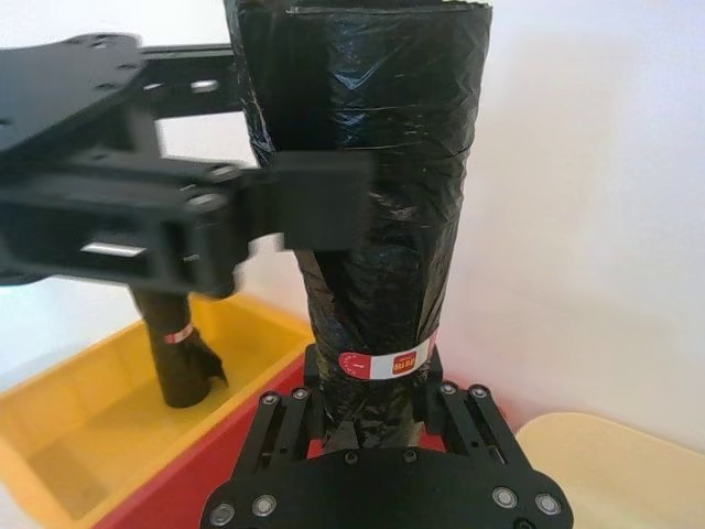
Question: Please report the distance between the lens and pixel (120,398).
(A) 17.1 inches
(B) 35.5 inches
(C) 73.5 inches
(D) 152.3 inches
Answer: (A) 17.1 inches

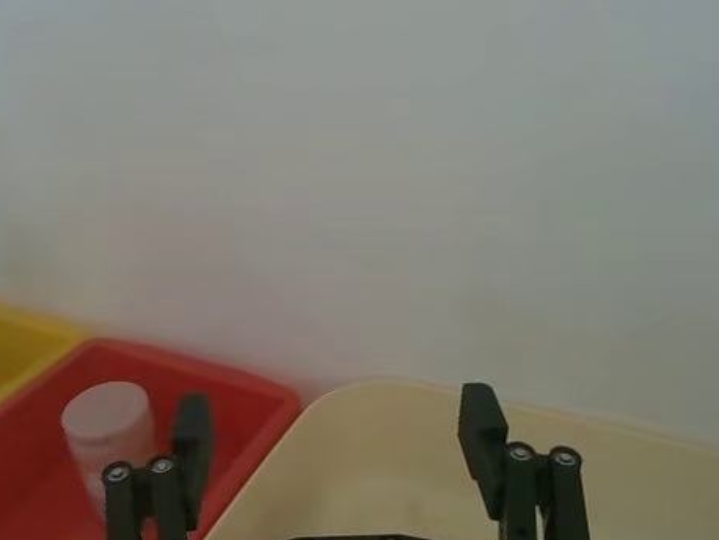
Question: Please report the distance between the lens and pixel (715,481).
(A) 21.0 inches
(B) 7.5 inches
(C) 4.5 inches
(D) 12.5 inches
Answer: (D) 12.5 inches

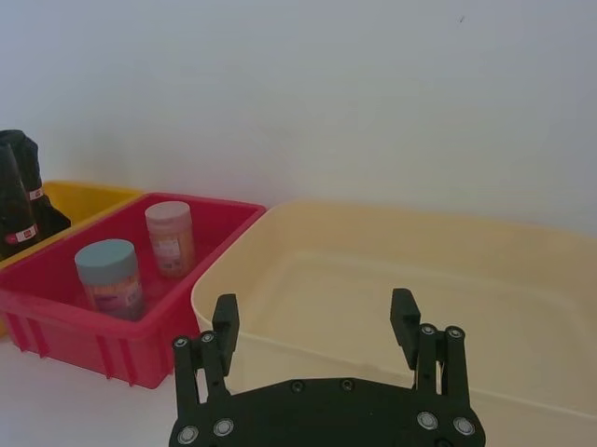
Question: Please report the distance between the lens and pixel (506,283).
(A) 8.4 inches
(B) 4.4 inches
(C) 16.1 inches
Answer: (C) 16.1 inches

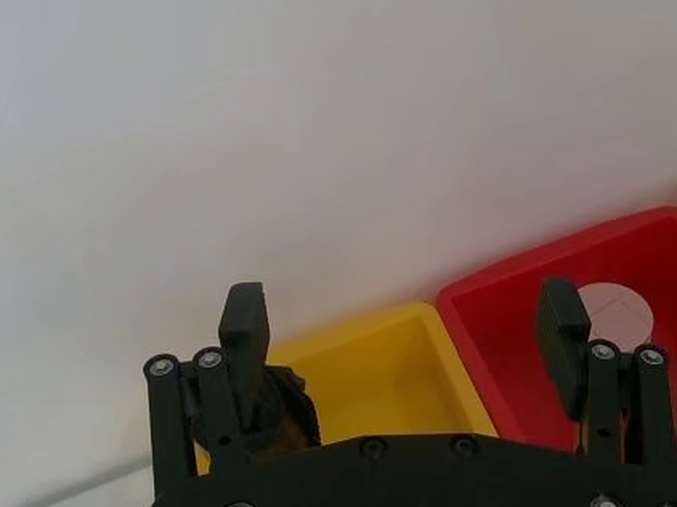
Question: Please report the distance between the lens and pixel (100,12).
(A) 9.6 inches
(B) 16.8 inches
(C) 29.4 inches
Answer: (A) 9.6 inches

